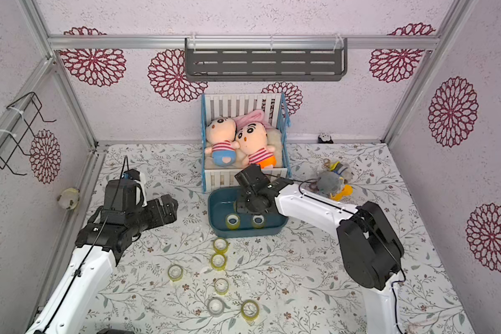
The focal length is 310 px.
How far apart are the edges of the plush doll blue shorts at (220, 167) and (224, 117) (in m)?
0.18
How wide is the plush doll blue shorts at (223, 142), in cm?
11.0
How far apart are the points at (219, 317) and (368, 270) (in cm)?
45.4
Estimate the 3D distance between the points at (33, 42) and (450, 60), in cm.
125.4
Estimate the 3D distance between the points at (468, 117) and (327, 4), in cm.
50.9
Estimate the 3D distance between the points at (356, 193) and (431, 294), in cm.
36.6
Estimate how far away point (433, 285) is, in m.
0.89
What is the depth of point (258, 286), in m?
0.89
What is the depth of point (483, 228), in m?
0.83
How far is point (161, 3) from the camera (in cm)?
87.8
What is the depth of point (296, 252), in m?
0.95
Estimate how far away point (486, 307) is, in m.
0.81
